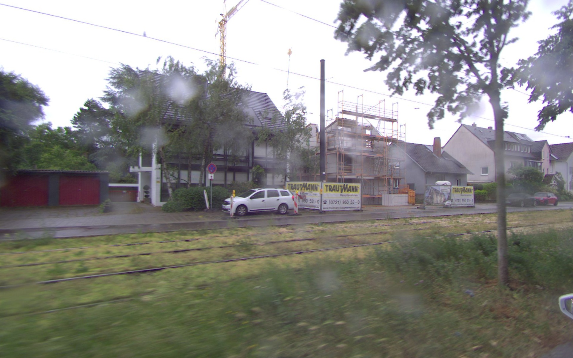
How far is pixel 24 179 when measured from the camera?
65.1ft

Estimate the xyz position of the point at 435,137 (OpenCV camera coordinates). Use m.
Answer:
(20.78, -5.93, 41.54)

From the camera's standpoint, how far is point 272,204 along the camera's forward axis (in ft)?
57.9

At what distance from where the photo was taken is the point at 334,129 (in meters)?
28.3

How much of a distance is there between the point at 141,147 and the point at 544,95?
19.7 metres

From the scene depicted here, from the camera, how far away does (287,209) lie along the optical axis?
728 inches

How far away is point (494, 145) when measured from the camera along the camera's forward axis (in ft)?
150

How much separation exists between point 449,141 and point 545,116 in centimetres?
4772

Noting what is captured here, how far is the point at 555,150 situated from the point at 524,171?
25.0 m

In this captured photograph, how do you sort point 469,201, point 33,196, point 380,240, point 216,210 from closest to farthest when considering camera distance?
1. point 380,240
2. point 216,210
3. point 33,196
4. point 469,201

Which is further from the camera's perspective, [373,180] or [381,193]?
[373,180]

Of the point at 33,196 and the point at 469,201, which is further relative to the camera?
the point at 469,201

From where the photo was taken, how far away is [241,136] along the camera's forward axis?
62.7 feet

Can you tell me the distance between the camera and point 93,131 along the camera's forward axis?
4341 cm

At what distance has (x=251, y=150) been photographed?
2587cm

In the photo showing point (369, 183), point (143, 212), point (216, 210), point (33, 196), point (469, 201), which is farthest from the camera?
point (369, 183)

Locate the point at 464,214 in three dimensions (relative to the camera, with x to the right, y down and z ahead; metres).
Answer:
(9.94, 1.83, 16.59)

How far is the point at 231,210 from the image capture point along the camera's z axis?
15.4 m

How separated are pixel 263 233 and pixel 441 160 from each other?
37889 millimetres

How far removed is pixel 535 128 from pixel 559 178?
53221 millimetres

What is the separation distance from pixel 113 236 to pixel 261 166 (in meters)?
16.8

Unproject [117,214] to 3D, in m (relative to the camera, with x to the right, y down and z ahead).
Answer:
(-9.18, 1.71, 15.71)

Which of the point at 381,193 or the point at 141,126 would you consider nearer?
the point at 141,126
